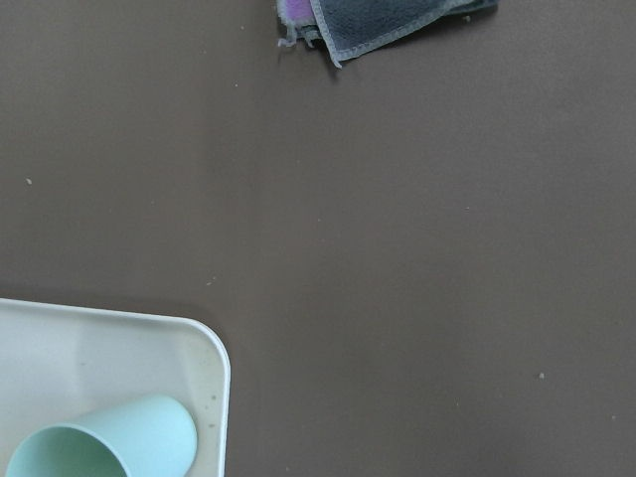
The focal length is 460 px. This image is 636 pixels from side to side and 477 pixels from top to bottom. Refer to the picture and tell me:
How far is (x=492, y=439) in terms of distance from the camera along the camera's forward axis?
0.857ft

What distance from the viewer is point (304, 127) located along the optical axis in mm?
289

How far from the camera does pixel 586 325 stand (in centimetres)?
25.2

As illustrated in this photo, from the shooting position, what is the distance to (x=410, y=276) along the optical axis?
273mm

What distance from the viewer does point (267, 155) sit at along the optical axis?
29.4cm

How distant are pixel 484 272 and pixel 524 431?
3.60 inches

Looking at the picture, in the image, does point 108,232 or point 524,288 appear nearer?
point 524,288

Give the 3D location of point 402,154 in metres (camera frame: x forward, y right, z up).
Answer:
(0.275, 0.050, 0.049)

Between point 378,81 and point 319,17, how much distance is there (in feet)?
0.170

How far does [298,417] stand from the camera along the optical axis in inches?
11.26

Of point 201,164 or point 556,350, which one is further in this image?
point 201,164

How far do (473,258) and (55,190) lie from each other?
28.9 cm

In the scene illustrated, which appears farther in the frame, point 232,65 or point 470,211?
point 232,65

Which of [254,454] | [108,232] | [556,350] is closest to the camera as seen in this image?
[556,350]

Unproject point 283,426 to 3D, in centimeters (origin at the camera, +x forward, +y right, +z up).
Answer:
(28.8, -2.2, -11.9)

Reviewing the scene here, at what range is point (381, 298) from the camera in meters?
0.276

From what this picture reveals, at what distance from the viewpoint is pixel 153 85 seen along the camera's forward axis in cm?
31.3

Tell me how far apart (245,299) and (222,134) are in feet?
0.357

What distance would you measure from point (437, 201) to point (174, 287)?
0.179 m

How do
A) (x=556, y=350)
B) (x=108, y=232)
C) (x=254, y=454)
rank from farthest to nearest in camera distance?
1. (x=108, y=232)
2. (x=254, y=454)
3. (x=556, y=350)

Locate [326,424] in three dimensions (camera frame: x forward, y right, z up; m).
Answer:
(0.282, 0.004, -0.115)

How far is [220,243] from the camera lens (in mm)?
300

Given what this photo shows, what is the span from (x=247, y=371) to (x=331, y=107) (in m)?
0.175
